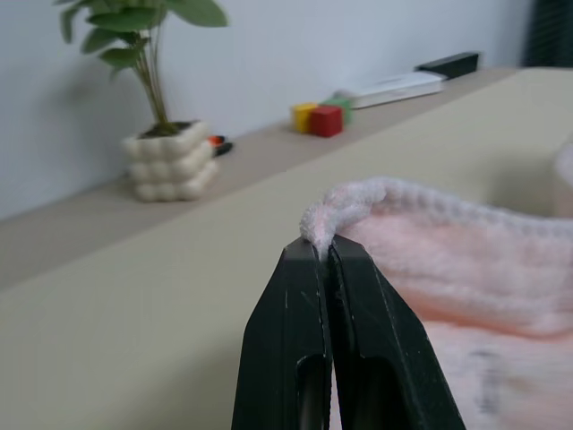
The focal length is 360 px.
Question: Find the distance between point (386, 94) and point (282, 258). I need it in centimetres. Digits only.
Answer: 68.4

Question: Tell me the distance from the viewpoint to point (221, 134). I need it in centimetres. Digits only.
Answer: 62.6

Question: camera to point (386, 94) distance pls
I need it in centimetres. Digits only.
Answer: 68.7

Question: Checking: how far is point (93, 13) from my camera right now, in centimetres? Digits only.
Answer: 34.3

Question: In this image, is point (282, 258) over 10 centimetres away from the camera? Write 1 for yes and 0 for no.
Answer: 0

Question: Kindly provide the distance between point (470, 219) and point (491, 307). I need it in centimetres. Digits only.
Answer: 3.2

